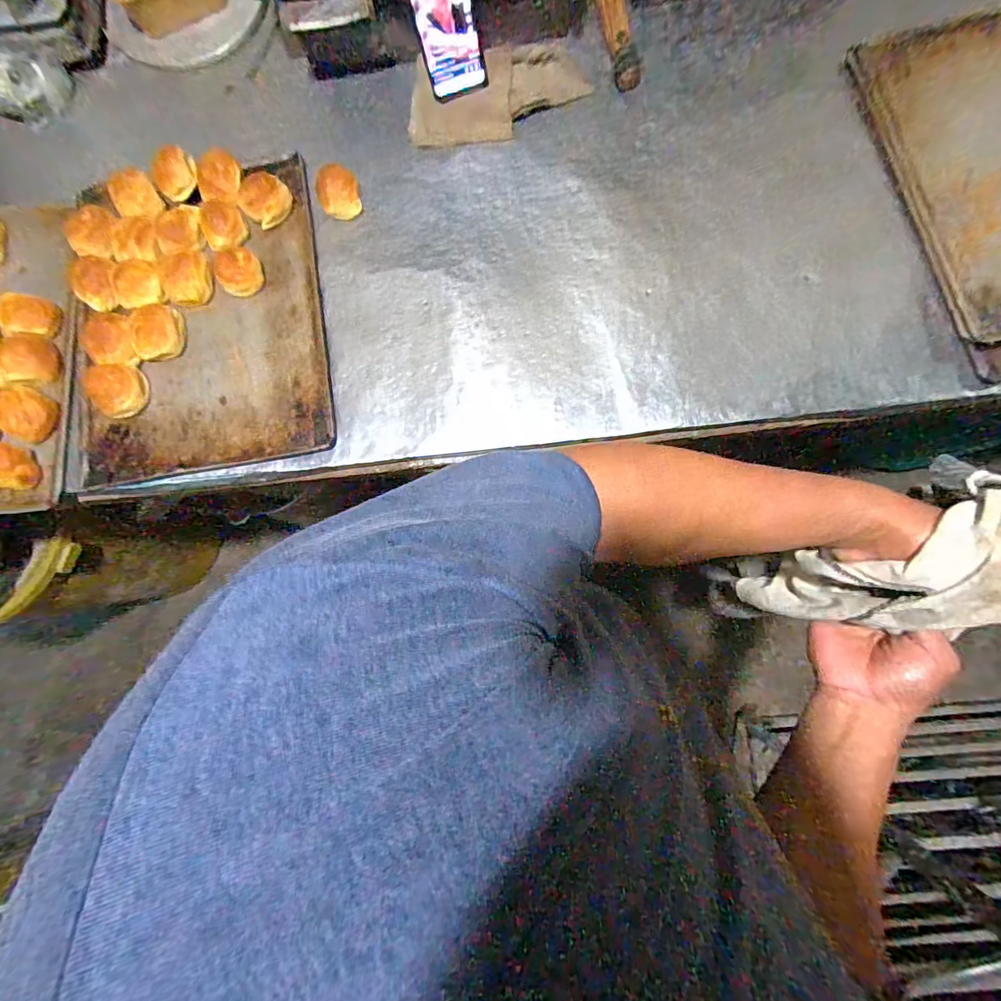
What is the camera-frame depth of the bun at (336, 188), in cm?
64.2
